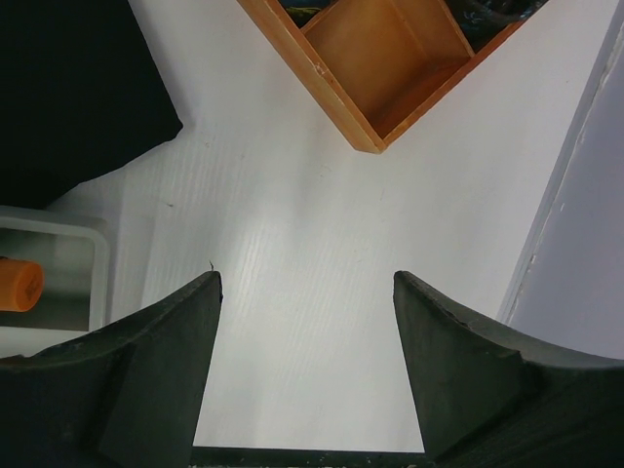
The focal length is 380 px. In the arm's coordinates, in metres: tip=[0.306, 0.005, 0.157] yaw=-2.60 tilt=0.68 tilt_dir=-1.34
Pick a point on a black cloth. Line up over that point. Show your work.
Black cloth: pixel (68, 88)
Going straight down, the gripper lands at: (260, 211)
Error right in the picture ≈ -0.110 m
Error up in the picture ≈ 0.081 m
Picture right, in the arm's axes = (cos(yaw), sin(yaw)) = (cos(-2.60), sin(-2.60)) = (-0.857, -0.516)
Picture up, in the arm's axes = (-sin(yaw), cos(yaw)) = (0.516, -0.857)
Move = error right * picture right + error up * picture up = -0.110 * (-0.857, -0.516) + 0.081 * (0.516, -0.857) = (0.136, -0.013) m
New position = tip + move = (0.306, 0.005) + (0.136, -0.013) = (0.442, -0.008) m
Length of the move = sqrt(0.136^2 + (-0.013)^2) = 0.137 m
Lined up to begin with (within 0.02 m)? 0.137 >= 0.02, so no
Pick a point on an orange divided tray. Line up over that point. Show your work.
Orange divided tray: pixel (385, 58)
Going straight down, the gripper lands at: (260, 211)
Error right in the picture ≈ 0.095 m
Error up in the picture ≈ 0.111 m
Picture right, in the arm's axes = (cos(yaw), sin(yaw)) = (cos(-2.60), sin(-2.60)) = (-0.857, -0.516)
Picture up, in the arm's axes = (-sin(yaw), cos(yaw)) = (0.516, -0.857)
Move = error right * picture right + error up * picture up = 0.095 * (-0.857, -0.516) + 0.111 * (0.516, -0.857) = (-0.024, -0.144) m
New position = tip + move = (0.306, 0.005) + (-0.024, -0.144) = (0.282, -0.139) m
Length of the move = sqrt((-0.024)^2 + (-0.144)^2) = 0.146 m
Lined up to begin with (within 0.02 m)? 0.146 >= 0.02, so no
